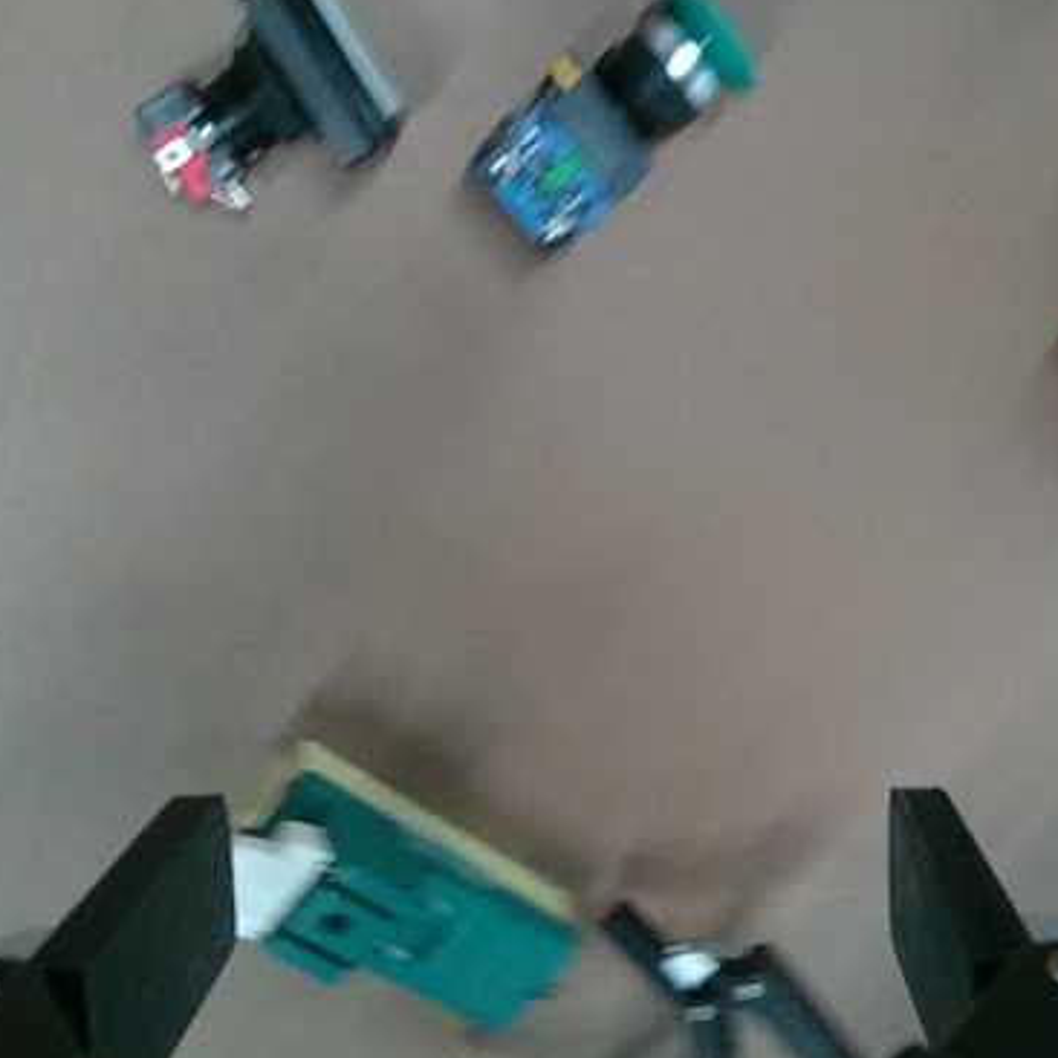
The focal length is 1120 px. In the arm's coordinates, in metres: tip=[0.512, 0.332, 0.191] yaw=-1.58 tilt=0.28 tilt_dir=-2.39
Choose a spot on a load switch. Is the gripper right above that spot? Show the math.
Load switch: pixel (411, 903)
Spot straight below the gripper: (467, 402)
Error right in the image ≈ -0.029 m
Error up in the image ≈ -0.147 m
Image right, in the arm's axes = (cos(yaw), sin(yaw)) = (cos(-1.58), sin(-1.58)) = (-0.009, -1.000)
Image up, in the arm's axes = (-sin(yaw), cos(yaw)) = (1.000, -0.009)
Move = error right × image right + error up × image up = -0.029 × (-0.009, -1.000) + (-0.147) × (1.000, -0.009) = (-0.147, 0.030) m
Target = tip + move = (0.512, 0.332) + (-0.147, 0.030) = (0.365, 0.362) m
Distance to move = √((-0.147)² + 0.030²) = 0.150 m
Lined up (within 0.02 m)? 0.150 ≥ 0.02, so no
